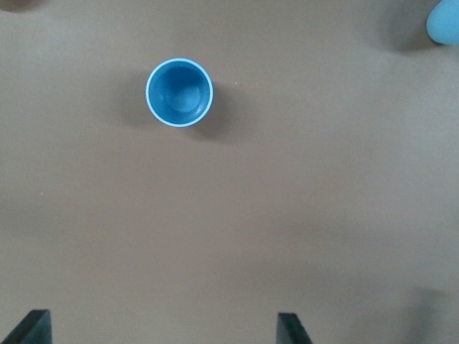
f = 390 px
> Please say distance from gripper finger tip until the blue cup at (180,91). Give it in cm. Answer in JSON.
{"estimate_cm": 42.9}
